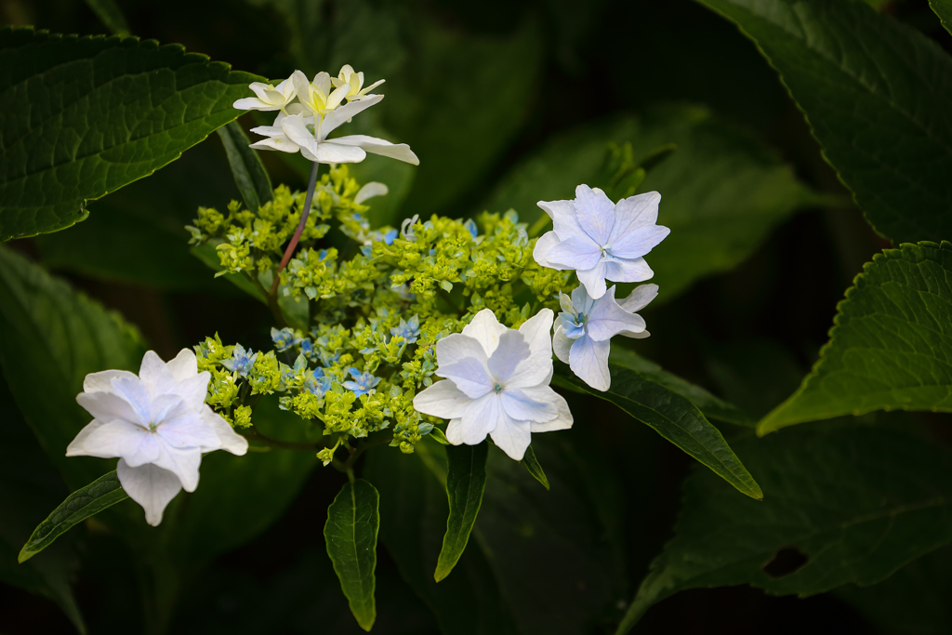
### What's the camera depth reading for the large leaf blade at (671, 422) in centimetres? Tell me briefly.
It's roughly 23.0 cm from the lens.

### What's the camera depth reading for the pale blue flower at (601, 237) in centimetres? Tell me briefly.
It's roughly 23.4 cm from the lens.

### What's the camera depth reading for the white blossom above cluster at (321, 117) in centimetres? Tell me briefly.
It's roughly 24.2 cm from the lens.

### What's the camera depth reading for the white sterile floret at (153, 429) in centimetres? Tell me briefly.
It's roughly 21.5 cm from the lens.

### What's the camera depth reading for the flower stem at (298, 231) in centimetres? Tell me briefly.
It's roughly 25.3 cm from the lens.

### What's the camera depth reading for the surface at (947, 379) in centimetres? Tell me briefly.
It's roughly 23.0 cm from the lens.

